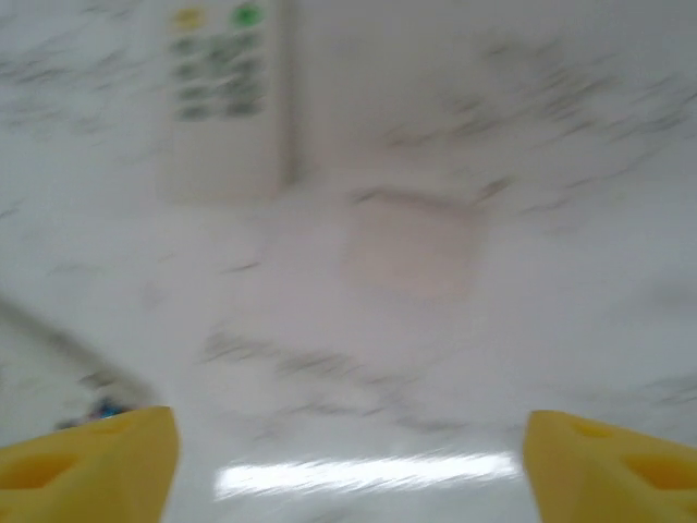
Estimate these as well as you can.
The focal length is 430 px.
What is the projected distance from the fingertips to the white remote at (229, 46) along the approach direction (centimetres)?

Looks like 12.9 cm.

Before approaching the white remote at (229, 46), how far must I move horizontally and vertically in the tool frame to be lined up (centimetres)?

It's 5.2 cm left and 8.1 cm up.

